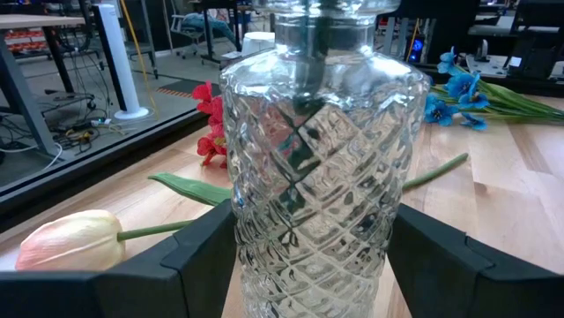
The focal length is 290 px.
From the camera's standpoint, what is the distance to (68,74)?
2875 mm

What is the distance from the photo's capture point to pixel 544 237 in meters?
0.179

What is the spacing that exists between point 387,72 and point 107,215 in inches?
6.22

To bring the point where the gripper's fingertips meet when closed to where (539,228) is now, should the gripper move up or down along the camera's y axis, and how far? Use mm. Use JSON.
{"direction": "down", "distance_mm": 25}

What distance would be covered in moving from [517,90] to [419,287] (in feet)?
1.717

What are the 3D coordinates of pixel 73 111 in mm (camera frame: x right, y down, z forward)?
(-1987, -471, 2662)

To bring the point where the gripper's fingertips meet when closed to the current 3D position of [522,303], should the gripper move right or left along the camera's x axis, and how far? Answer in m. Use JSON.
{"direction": "right", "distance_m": 0.031}

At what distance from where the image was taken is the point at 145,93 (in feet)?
10.257

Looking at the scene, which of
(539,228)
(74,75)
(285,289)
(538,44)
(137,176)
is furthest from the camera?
(74,75)

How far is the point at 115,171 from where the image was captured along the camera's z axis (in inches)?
9.68

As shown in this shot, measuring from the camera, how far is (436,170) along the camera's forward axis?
9.73 inches

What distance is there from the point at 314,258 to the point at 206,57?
4802 mm

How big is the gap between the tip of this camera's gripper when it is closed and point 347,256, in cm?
3.2

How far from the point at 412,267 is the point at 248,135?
2.39 inches

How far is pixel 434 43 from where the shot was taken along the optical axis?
77.2cm

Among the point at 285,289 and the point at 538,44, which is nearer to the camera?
the point at 285,289

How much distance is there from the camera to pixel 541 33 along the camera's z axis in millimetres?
418

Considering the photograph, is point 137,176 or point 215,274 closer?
point 215,274

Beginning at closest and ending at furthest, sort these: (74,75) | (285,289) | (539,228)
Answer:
(285,289) → (539,228) → (74,75)

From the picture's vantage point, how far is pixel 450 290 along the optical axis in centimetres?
6.7

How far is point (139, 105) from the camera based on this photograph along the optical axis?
2778 mm

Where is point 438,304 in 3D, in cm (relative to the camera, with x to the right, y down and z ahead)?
(3.9, 3.6, 7.2)

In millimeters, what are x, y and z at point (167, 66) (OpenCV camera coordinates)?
(-1699, -1384, 4141)

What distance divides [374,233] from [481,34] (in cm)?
84.5

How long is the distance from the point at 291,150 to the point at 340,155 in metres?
0.011

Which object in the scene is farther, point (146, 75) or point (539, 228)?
point (146, 75)

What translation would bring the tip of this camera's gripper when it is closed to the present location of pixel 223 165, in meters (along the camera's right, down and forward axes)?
(-0.064, -0.016, 0.143)
